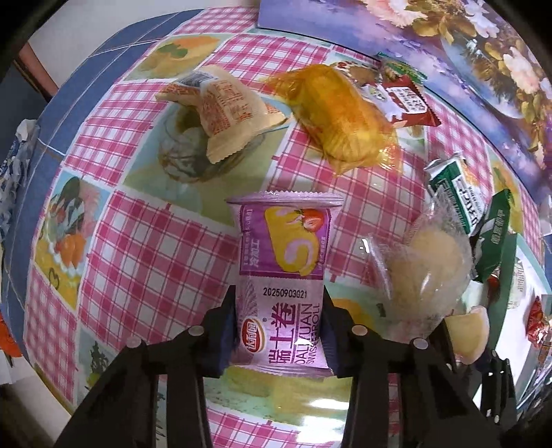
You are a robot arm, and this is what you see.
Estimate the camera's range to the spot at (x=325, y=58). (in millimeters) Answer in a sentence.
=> In this image, the depth of the spot at (x=325, y=58) is roughly 170 mm.
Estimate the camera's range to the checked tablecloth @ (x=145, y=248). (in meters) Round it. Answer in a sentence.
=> The checked tablecloth @ (x=145, y=248) has a depth from the camera of 0.13 m.
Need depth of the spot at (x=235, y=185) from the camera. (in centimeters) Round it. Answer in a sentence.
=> Measured from the camera, the spot at (x=235, y=185) is 14 cm away.
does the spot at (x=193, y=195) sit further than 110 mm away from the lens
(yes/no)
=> Yes
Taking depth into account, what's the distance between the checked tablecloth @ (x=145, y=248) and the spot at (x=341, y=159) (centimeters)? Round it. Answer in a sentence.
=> Between the checked tablecloth @ (x=145, y=248) and the spot at (x=341, y=159), the distance is 15 cm.
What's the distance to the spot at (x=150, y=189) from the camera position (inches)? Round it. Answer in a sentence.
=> From where the picture was taken, the spot at (x=150, y=189) is about 5 in away.
